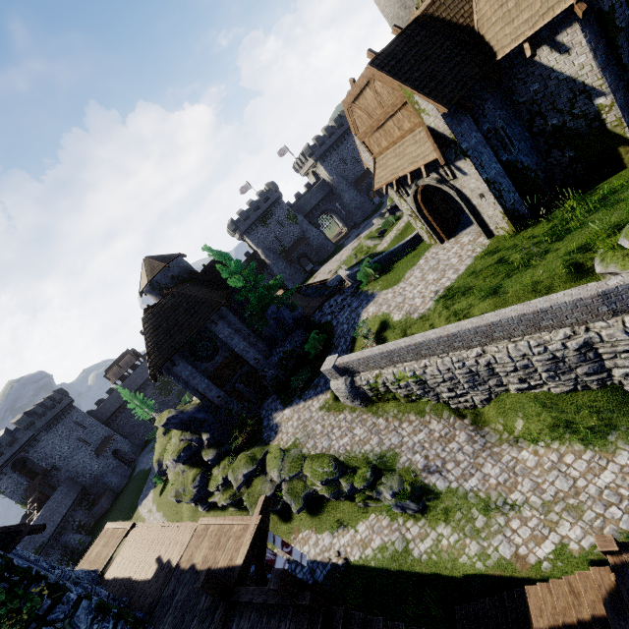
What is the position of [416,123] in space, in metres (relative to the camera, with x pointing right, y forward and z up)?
(4.16, 12.87, 7.82)

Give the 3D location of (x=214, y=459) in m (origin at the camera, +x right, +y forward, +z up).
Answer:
(-6.79, 21.41, -9.87)

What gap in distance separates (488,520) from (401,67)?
16845 mm

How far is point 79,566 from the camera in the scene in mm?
17859

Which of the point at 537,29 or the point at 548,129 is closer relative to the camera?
the point at 537,29

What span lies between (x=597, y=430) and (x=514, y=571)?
16.6 feet

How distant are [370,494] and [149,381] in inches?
2263

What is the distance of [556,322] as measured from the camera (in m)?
9.98

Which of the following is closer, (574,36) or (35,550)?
(574,36)

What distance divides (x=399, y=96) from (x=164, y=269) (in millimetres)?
27518

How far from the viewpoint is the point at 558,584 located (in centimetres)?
694

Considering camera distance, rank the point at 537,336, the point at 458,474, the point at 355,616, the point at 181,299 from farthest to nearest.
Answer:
the point at 181,299, the point at 458,474, the point at 537,336, the point at 355,616

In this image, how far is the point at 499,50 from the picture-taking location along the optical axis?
1119 centimetres

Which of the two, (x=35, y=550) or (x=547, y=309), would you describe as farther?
(x=35, y=550)

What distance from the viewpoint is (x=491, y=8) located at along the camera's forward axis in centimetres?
1108

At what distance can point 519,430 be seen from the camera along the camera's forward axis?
1195 cm

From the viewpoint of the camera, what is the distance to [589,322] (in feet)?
31.3

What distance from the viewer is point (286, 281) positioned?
60.8 meters

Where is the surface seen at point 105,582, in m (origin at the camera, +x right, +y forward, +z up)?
(-9.51, 14.33, -12.20)

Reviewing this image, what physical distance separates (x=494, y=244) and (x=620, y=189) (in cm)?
424

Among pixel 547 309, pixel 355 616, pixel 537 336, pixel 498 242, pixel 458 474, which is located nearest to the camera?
pixel 355 616

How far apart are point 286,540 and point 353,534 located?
468 centimetres

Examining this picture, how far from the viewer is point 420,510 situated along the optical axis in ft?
41.2
